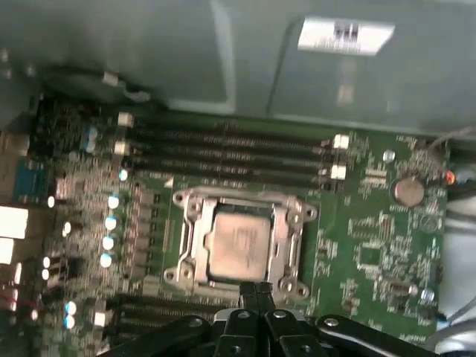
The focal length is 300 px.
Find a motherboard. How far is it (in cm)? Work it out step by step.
Pixel: (179, 207)
Edges: (55, 227), (441, 251)
Apparent span = sqrt((441 - 55)**2 + (251 - 227)**2) = 387 px
Actual span ~ 27.8 cm
Depth = focal length * actual span / apparent span = 300 * 27.8 / 387 = 21.6 cm
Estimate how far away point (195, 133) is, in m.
0.21
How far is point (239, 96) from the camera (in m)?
0.18
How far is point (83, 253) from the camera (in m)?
0.21
